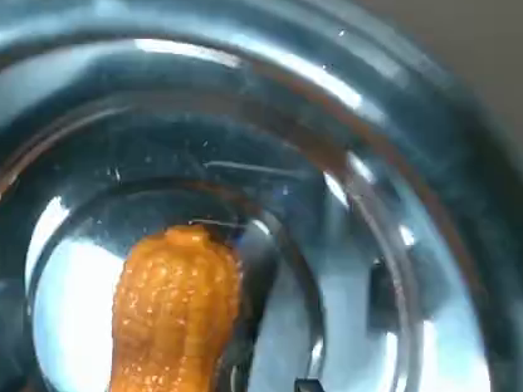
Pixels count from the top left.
- Pushing the yellow-orange corn cob rightward: does that bring it nearer the image centre?
[a] yes
[b] no
- [a] yes
- Poking the yellow-orange corn cob so it moves toward the image's vertical centre line: right or left side?
[a] right
[b] left
- [b] left
